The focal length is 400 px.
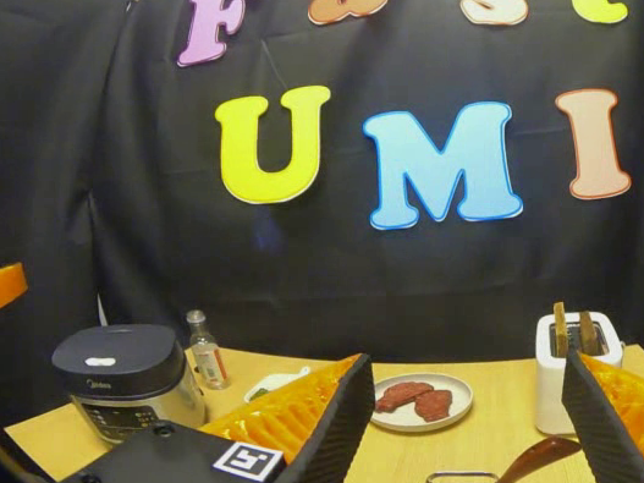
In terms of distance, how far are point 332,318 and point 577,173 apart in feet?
2.518

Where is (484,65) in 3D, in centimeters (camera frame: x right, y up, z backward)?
(39.8, 52.5, -86.5)

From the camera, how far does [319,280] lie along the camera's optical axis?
103.0 centimetres

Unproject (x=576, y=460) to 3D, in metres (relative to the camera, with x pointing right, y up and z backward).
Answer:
(0.304, -0.369, -0.383)

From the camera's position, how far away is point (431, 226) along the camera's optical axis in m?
0.935

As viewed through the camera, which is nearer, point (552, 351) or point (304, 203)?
point (552, 351)

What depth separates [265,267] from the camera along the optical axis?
1.065 metres

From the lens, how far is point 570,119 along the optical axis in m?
0.801

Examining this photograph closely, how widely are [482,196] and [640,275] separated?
517 millimetres

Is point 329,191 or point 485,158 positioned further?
point 329,191

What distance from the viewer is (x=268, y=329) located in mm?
1088

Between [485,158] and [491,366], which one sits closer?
[491,366]

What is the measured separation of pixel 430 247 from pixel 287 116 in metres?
0.545

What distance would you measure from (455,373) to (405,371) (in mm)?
117

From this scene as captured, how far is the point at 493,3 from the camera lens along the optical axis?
2.771 feet

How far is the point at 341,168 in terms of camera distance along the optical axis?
98.8 cm

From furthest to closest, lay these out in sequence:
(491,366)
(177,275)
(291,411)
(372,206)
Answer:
(177,275) → (372,206) → (491,366) → (291,411)

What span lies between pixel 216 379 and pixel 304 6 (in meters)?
1.160

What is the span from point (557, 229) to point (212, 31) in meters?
1.259

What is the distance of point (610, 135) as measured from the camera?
0.767 m

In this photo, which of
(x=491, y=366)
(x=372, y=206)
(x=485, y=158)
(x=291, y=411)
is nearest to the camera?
(x=291, y=411)

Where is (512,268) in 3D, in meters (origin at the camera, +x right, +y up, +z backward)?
(0.463, -0.084, -0.884)

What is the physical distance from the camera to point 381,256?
978mm
